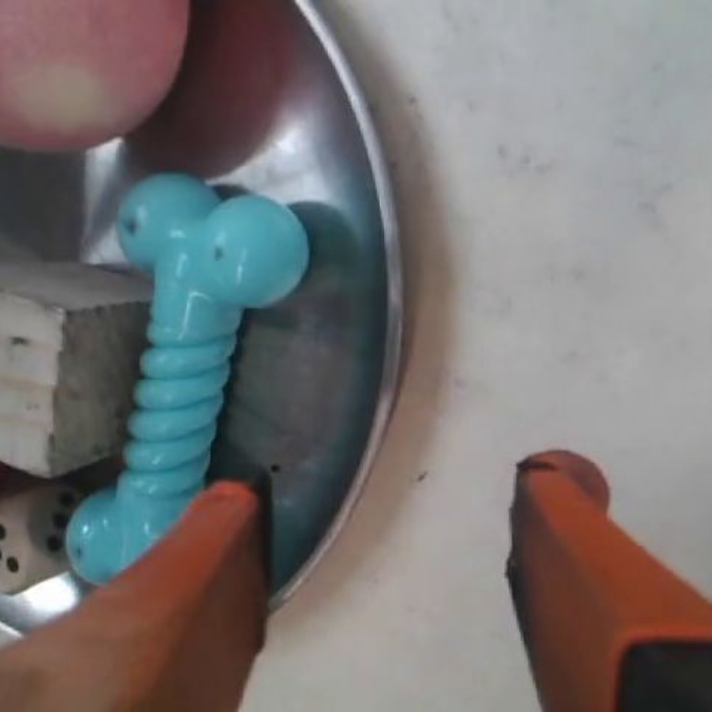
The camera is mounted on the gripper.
Q1. In this picture, the plate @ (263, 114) is left of the gripper or right?
(1) right (2) left
A1. 2

Q2. Along the gripper's pointing direction, how far is the fingertip plane from the plate?
(1) 53 centimeters (2) 12 centimeters (3) 25 centimeters (4) 5 centimeters
A2. 2

Q3. How big a vertical shift, in the tool frame, aims the gripper at the plate?
(1) up by 6 centimeters (2) down by 6 centimeters
A3. 1

